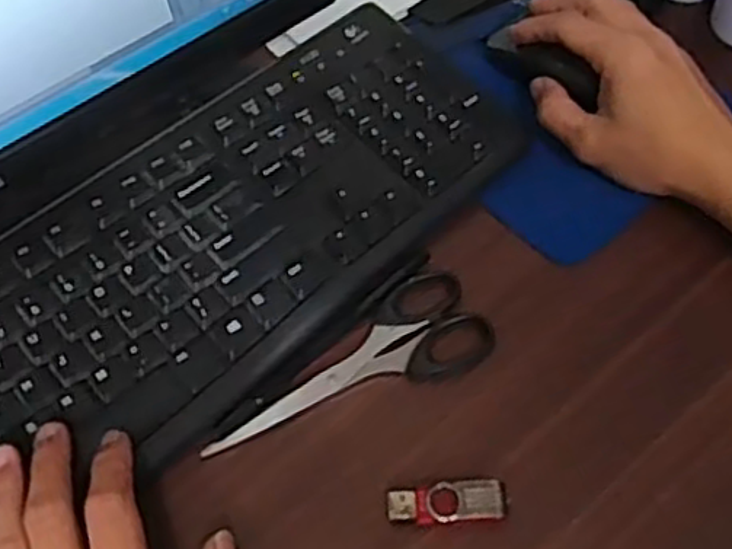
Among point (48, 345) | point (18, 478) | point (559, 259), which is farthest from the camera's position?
point (559, 259)

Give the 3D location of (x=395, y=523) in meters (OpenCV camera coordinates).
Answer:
(0.014, 0.112, 0.420)

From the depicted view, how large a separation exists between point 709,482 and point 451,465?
0.120m

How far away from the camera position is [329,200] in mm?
502

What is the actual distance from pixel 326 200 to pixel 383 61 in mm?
108

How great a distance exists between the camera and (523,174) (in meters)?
0.527

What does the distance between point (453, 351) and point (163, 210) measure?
17.5 centimetres

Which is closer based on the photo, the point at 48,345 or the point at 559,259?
the point at 48,345

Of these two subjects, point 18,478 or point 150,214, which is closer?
point 18,478

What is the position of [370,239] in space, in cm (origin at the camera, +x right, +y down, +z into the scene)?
(0.3, -2.0, 48.9)

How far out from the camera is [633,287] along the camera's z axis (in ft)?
1.629

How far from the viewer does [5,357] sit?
45.3cm

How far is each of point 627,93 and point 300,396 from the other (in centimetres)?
24.4

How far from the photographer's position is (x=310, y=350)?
463mm

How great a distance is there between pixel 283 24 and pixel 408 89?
0.278ft

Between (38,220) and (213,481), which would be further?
(38,220)

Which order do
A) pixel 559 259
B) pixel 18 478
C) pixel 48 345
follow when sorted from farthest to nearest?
pixel 559 259 → pixel 48 345 → pixel 18 478

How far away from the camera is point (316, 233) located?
49.1 cm

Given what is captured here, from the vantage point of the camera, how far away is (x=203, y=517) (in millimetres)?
430

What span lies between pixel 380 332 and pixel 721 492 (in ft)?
0.592

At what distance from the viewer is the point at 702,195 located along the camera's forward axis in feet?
1.566

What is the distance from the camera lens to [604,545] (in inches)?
16.37

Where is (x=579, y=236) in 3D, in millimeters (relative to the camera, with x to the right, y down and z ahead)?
(123, -22, 508)
